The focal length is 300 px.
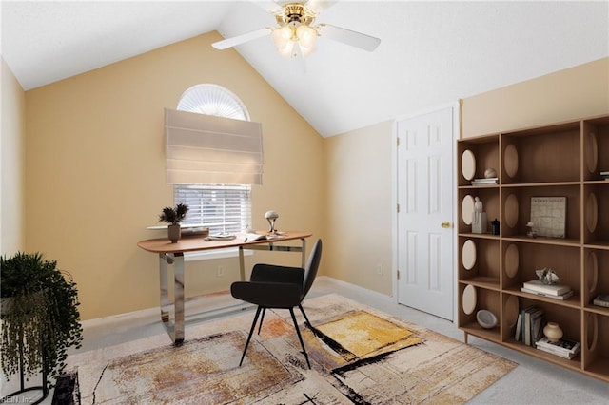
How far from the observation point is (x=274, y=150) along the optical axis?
166 inches

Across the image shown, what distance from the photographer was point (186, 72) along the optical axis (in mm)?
3564

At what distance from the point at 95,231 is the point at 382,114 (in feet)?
11.2

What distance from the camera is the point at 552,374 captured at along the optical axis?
2.10 metres

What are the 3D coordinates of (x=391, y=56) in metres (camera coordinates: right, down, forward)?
(0.83, -1.40, 2.86)

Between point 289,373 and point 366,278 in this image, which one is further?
point 366,278

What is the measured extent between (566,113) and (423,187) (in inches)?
51.9

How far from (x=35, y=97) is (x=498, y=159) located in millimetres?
4279

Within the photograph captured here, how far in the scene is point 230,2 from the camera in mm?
3115

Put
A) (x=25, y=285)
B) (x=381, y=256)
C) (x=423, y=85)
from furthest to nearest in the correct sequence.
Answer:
(x=381, y=256)
(x=423, y=85)
(x=25, y=285)

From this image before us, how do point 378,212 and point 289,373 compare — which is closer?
point 289,373

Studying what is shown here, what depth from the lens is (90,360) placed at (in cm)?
232

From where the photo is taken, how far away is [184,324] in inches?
107

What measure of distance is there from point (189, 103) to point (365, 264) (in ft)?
9.95

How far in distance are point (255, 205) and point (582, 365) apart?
11.2 ft

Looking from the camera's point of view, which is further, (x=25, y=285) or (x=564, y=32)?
(x=564, y=32)

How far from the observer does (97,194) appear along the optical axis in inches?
121

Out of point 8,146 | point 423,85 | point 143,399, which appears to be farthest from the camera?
point 423,85

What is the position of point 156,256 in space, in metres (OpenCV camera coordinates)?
(-1.67, 0.61, 3.37)

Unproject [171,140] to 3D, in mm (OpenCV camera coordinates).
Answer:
(-1510, -709, 3402)

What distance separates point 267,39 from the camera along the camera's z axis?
3406 millimetres

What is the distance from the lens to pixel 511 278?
8.02 ft

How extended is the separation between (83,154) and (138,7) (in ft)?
5.08
